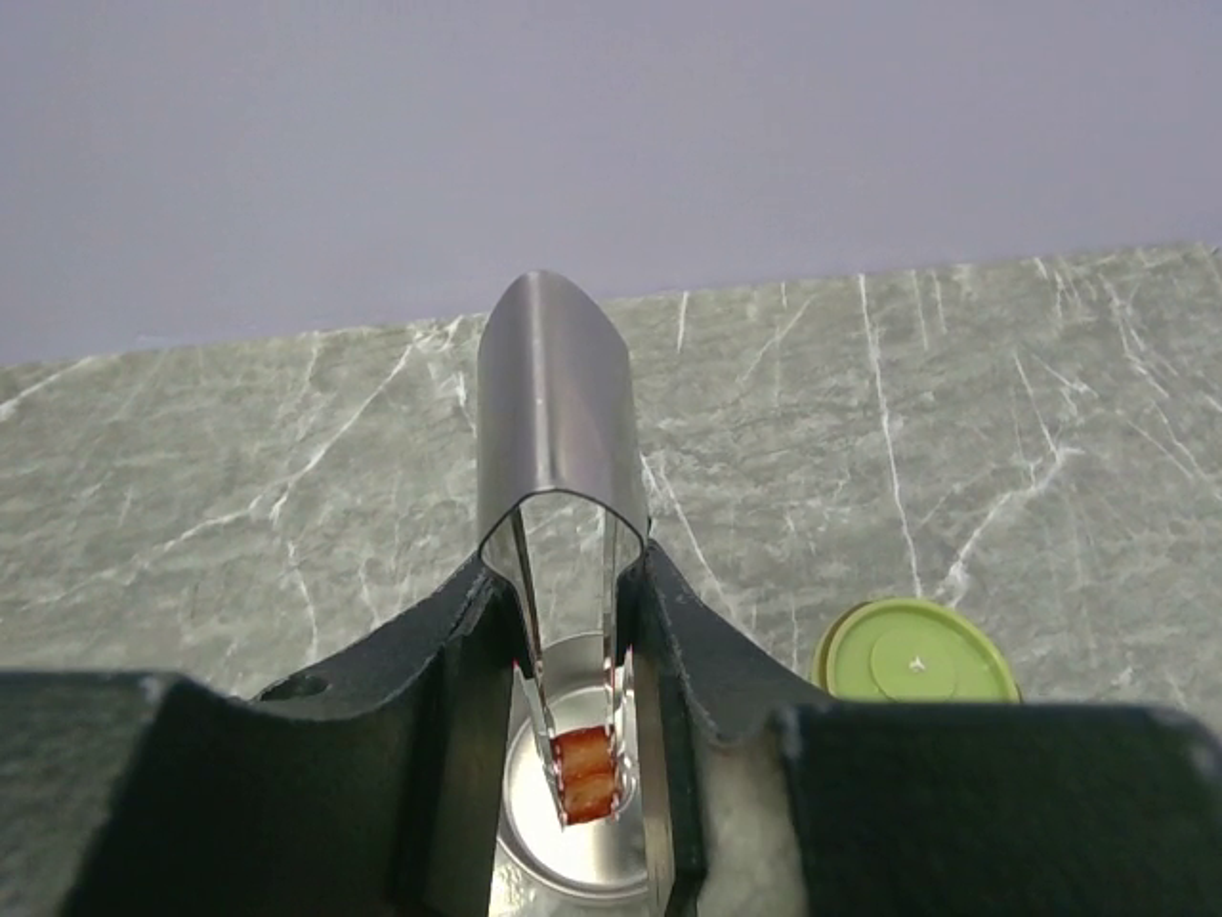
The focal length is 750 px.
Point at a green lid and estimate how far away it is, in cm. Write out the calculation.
Location: (917, 660)
Edges: (816, 650), (999, 650)
Apparent size = 999 - 816 = 183 px
True size ≈ 10.3 cm
Depth = focal length · true size / apparent size = 750 · 10.3 / 183 = 42.2 cm
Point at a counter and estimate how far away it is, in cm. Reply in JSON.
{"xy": [1051, 423], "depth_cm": 53.3}
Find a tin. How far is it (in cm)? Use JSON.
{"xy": [545, 868], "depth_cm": 36.0}
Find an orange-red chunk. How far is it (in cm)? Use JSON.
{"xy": [587, 774], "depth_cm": 16.1}
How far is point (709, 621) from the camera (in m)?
0.099
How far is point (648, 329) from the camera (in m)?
0.570
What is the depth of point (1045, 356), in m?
0.569
